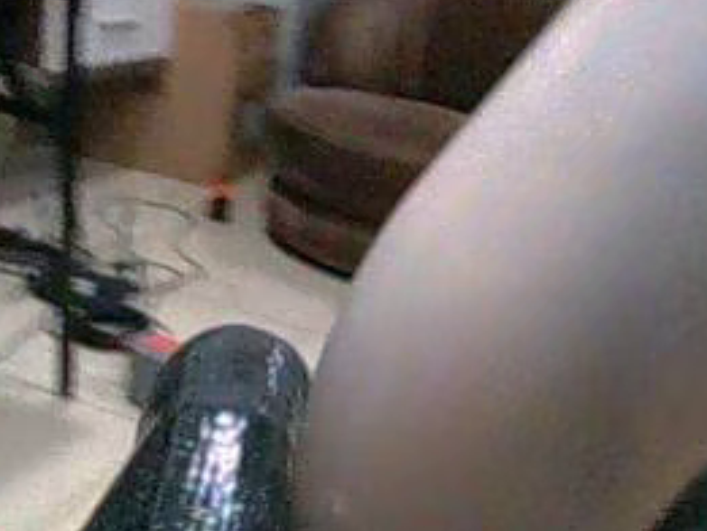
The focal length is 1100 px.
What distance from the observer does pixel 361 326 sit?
0.07 m

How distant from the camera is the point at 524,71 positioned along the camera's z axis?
0.210 ft

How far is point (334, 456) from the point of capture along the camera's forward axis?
0.214 ft

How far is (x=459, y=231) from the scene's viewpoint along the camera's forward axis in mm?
61

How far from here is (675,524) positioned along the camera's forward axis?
0.217ft

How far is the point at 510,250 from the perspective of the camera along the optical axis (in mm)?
59

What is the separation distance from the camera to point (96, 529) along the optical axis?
6.5 centimetres
